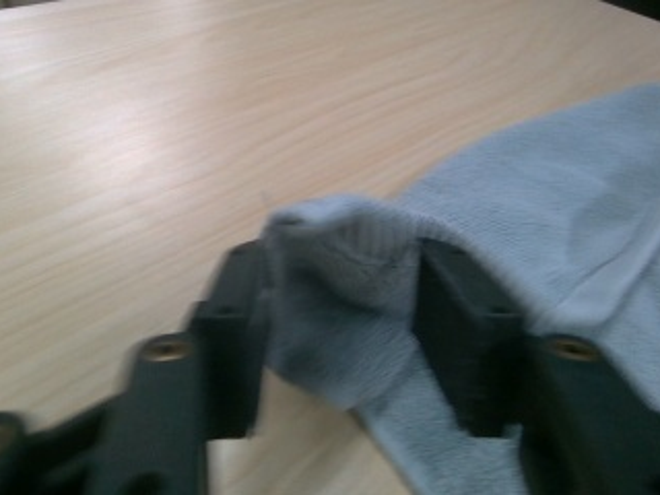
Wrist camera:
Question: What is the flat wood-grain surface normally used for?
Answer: Putting things on

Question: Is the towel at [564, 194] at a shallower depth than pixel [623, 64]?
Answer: Yes.

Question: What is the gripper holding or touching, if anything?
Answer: The gripper has part of a light blue-grey cloth between its two black fingers.

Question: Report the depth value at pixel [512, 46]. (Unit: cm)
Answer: 39.3

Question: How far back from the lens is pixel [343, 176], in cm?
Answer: 23.8

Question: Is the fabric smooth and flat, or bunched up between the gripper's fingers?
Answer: Bunched up

